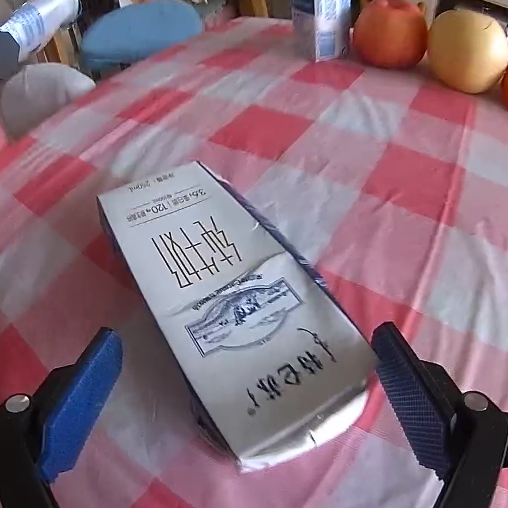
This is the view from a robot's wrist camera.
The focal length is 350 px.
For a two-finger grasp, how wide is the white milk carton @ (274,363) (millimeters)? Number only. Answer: 55
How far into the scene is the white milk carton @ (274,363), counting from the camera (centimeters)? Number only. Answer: 10.0
